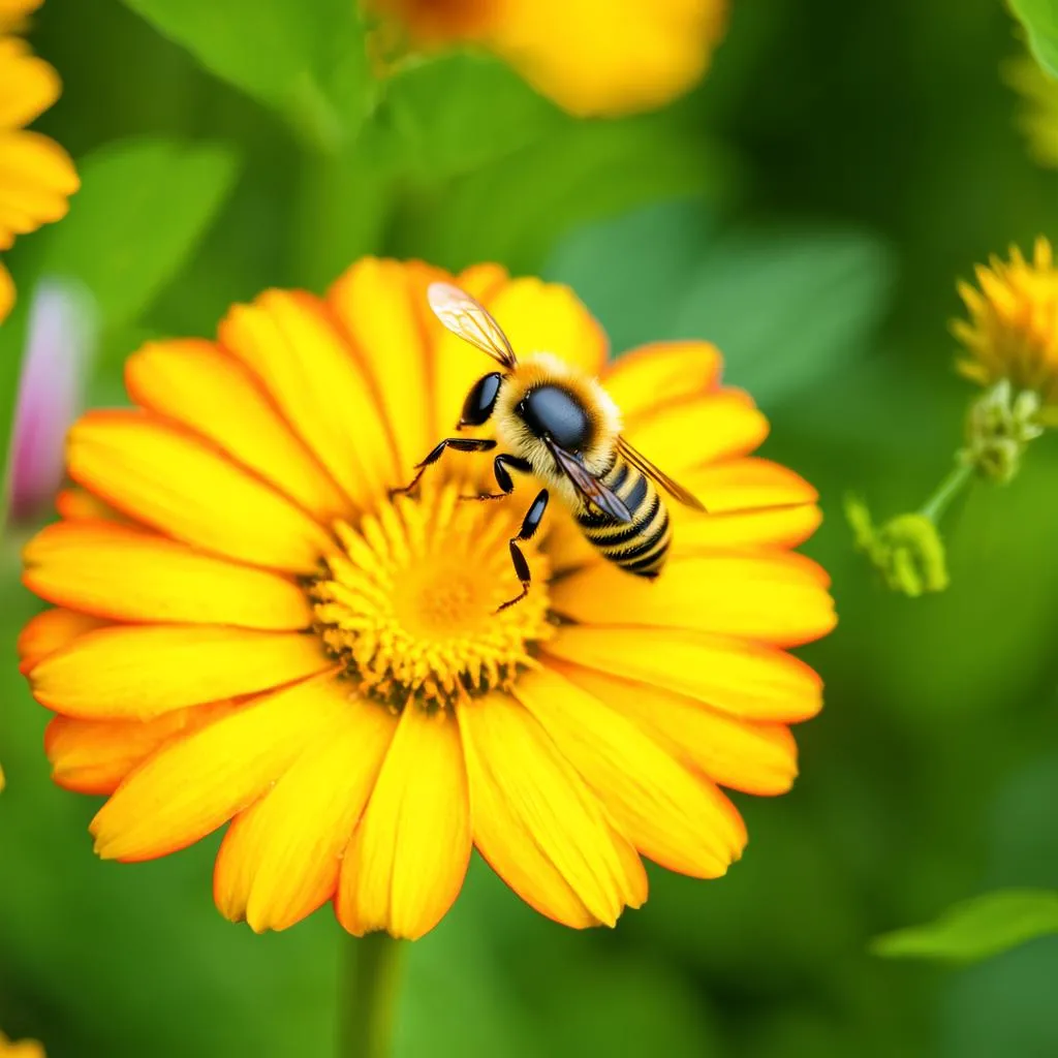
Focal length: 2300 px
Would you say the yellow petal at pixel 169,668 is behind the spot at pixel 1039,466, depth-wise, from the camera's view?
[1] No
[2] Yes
[1] No
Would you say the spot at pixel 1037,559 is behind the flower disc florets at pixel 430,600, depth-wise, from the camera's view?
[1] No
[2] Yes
[2] Yes
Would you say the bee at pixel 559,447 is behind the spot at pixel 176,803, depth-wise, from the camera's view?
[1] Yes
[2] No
[1] Yes
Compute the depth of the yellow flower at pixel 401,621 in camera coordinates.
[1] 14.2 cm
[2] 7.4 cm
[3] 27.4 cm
[1] 14.2 cm
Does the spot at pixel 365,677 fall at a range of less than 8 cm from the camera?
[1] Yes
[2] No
[2] No
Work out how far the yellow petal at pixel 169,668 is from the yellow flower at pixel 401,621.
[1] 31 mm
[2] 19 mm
[2] 19 mm
